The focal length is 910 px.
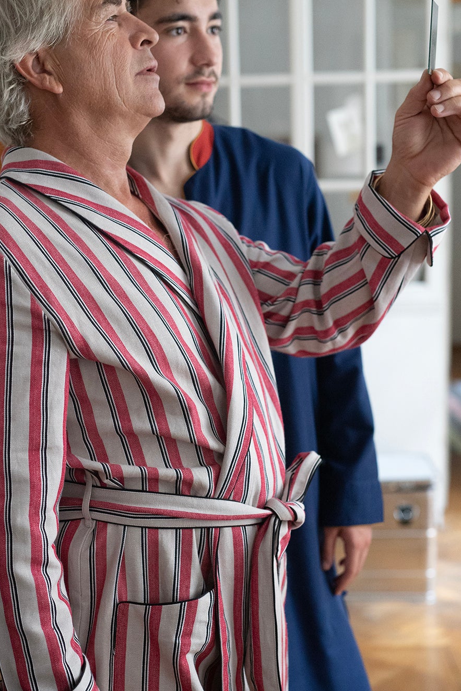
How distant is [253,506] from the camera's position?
43.2 inches

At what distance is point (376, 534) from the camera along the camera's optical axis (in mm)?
3180

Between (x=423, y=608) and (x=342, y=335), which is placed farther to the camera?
(x=423, y=608)

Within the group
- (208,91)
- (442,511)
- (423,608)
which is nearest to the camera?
(208,91)

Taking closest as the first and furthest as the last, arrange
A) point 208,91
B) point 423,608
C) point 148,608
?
point 148,608 → point 208,91 → point 423,608

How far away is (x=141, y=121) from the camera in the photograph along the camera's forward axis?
44.0 inches

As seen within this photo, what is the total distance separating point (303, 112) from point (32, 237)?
9.85ft

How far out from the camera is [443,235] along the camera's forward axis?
1139mm

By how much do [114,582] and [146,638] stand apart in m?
0.07

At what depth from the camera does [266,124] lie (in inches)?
151

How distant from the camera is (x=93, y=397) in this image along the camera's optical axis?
1006 mm

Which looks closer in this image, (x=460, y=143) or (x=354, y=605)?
(x=460, y=143)

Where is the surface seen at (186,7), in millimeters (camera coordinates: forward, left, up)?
(1498, 71, 544)

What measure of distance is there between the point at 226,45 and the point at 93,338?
3069mm

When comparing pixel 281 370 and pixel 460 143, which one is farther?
pixel 281 370

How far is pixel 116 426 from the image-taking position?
1.01 metres

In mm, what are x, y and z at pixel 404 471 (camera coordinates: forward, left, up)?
(3228, -618, -449)

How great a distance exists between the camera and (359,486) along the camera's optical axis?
1.55 m

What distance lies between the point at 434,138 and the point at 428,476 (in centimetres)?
222

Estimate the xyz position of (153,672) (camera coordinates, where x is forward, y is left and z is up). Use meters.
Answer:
(1.02, 0.09, -0.37)

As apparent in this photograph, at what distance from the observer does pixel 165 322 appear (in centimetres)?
103

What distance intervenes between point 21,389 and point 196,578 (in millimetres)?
308

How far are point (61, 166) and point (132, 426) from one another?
1.04 feet
